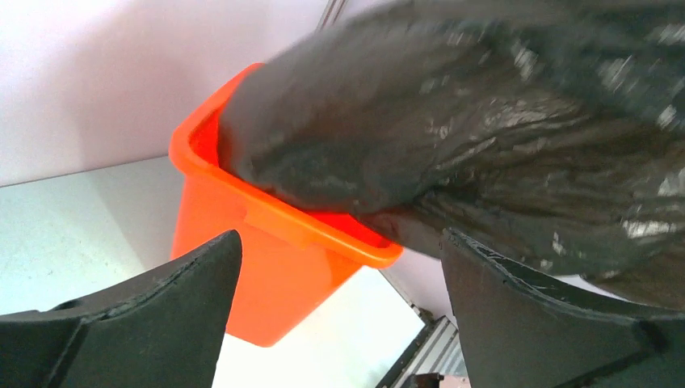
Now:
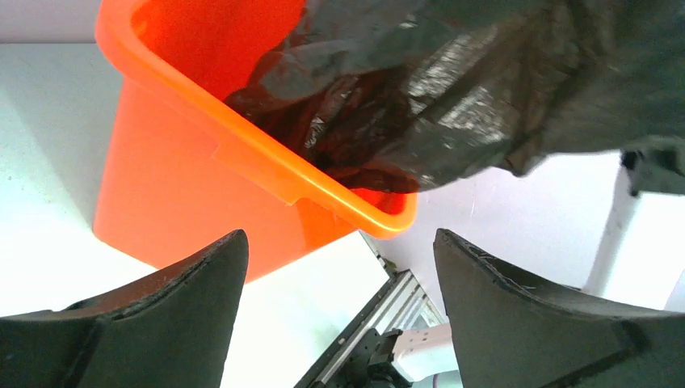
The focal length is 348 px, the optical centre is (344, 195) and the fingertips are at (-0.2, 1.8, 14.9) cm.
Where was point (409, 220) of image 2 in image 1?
[399, 251]
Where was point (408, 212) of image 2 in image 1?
[396, 246]
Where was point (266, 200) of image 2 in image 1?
[286, 250]
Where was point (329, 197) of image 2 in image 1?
[329, 239]
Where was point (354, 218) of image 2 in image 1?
[351, 254]
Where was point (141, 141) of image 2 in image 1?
[196, 219]
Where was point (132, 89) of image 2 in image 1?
[190, 183]
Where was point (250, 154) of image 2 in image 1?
[267, 215]
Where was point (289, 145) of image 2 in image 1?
[297, 207]
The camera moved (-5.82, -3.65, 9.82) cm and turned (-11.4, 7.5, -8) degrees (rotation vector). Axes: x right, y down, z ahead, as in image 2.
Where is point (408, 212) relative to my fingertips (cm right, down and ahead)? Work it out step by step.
In image 1: (396, 246)
Lens distortion: small
Without the rotation = (396, 246) rotated by (11.4, -7.5, 8) degrees = (347, 180)
Shift in x = 347 − 408 = -61 px
Pixels from centre = 347 − 344 = 3 px
Depth = (focal length × move right − pixels from centre × move ahead) ÷ shift = (348 × (-5.82) − 3 × 9.82) ÷ (-61) = (-2025.36 − 29.46) ÷ (-61) = -2054.82 ÷ (-61) = 33.7 cm
Right of the camera = (x − centre x) × depth ÷ focal length = (408 − 344) × 33.7 ÷ 348 = 6.2 cm
Down from the camera = (y − centre y) × depth ÷ focal length = (212 − 195) × 33.7 ÷ 348 = 1.6 cm
From the fingertips = (right, down, depth) − fingertips = (6.2, 1.6, 33.7) − (-0.2, 1.8, 14.9) = (6.4, -0.2, 18.8) cm
Would closing now pinch that exact spot? no
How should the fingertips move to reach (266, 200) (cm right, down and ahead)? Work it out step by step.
In image 1: (286, 250)
Lens distortion: small
Without the rotation = (286, 250) rotated by (11.4, -7.5, 8) degrees = (236, 169)
Shift in y = 169 − 200 = -31 px
Pixels from centre = 169 − 195 = -26 px
Depth = (focal length × move down − pixels from centre × move ahead) ÷ shift = (348 × (-3.65) − (-26) × 9.82) ÷ (-31) = (-1270.2 − (-255.32)) ÷ (-31) = -1014.88 ÷ (-31) = 32.7 cm
Right of the camera = (x − centre x) × depth ÷ focal length = (266 − 344) × 32.7 ÷ 348 = -7.3 cm
Down from the camera = (y − centre y) × depth ÷ focal length = (200 − 195) × 32.7 ÷ 348 = 0.5 cm
From the fingertips = (right, down, depth) − fingertips = (-7.3, 0.5, 32.7) − (-0.2, 1.8, 14.9) = (-7.1, -1.3, 17.8) cm
Would closing now pinch that exact spot? no
